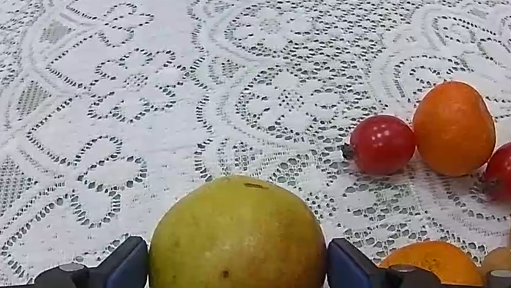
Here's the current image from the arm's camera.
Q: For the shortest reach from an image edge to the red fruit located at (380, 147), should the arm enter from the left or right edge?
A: Right.
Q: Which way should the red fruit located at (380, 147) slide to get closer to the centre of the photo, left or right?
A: Left.
